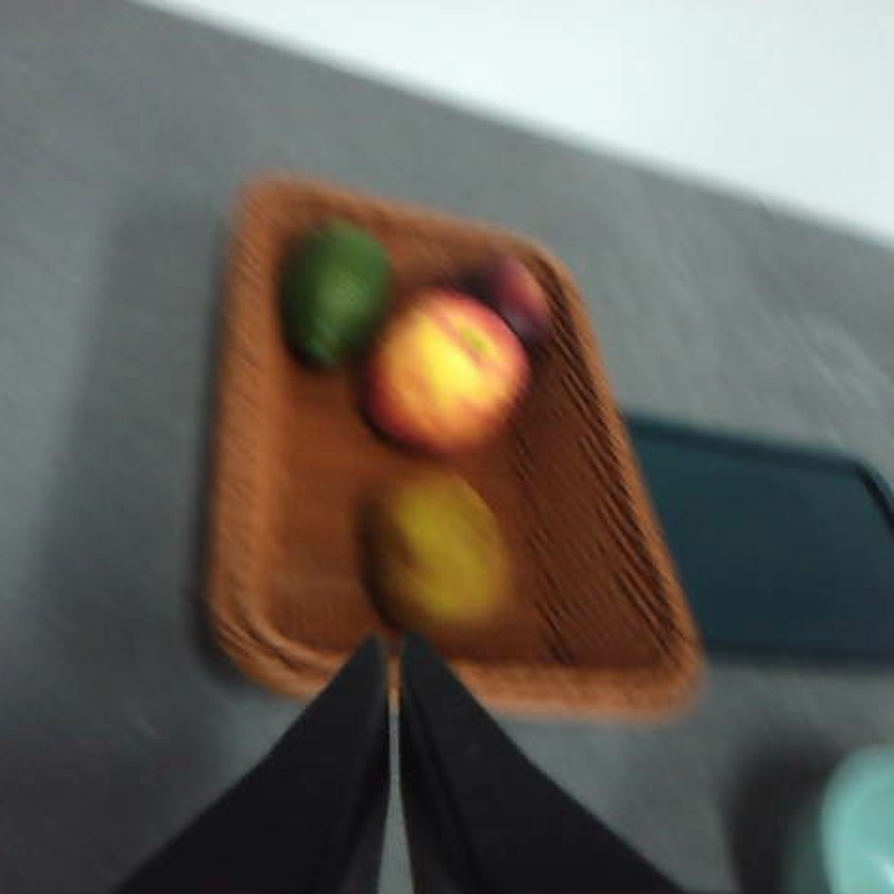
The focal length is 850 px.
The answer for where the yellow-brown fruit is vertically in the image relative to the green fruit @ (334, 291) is down.
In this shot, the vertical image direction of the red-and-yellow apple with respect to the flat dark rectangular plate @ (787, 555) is up.
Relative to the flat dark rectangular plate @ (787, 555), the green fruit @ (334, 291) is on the left in the image.
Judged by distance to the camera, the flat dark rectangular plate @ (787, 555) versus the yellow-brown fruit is farther.
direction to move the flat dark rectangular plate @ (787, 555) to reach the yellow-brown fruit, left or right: left
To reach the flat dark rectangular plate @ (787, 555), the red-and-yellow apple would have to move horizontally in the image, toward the right.
